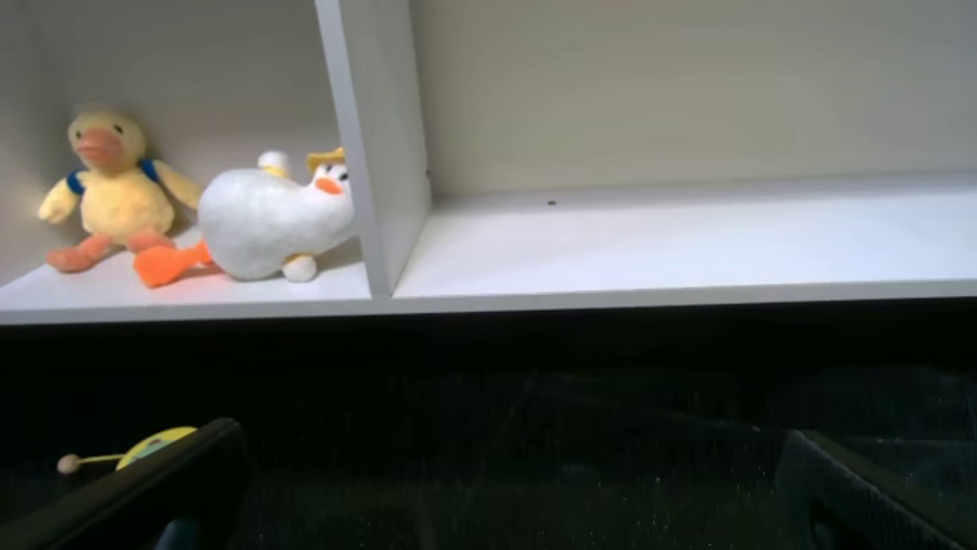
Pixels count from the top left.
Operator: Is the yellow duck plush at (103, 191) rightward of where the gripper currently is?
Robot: no
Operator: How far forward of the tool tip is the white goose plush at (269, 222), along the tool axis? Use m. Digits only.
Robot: 0.232
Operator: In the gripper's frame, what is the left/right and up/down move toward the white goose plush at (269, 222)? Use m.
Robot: 0.148 to the left, 0.049 down
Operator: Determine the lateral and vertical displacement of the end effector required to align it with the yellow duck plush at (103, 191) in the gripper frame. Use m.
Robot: 0.318 to the left, 0.055 down
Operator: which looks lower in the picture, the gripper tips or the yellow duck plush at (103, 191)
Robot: the gripper tips
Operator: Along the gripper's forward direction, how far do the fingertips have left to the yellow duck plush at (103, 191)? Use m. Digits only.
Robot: 0.311
